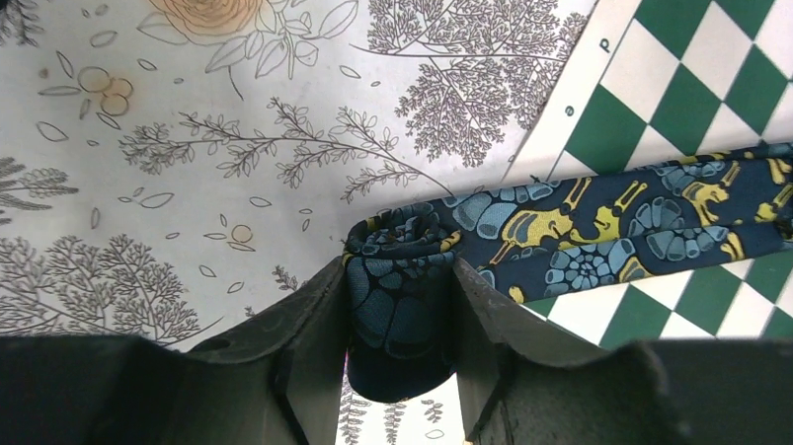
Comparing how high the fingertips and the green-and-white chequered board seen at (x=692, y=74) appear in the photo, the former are lower.
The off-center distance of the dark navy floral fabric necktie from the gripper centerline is 0.070 metres right.
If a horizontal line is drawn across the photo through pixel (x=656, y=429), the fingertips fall above it.
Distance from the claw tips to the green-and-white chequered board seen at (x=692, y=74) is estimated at 0.190 metres.
